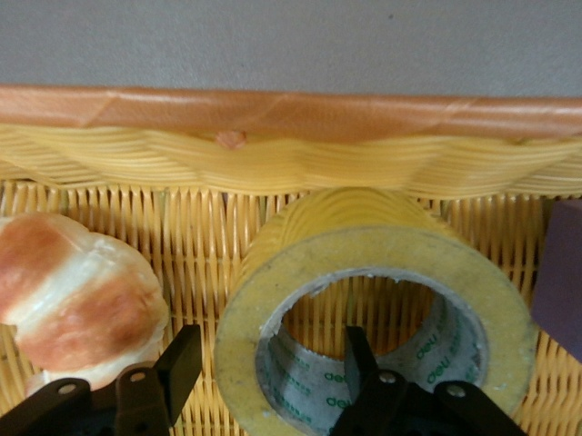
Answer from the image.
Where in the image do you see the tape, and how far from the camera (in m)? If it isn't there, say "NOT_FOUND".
(372, 308), 0.177 metres

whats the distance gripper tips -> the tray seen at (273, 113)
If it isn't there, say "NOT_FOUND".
~0.114 metres.

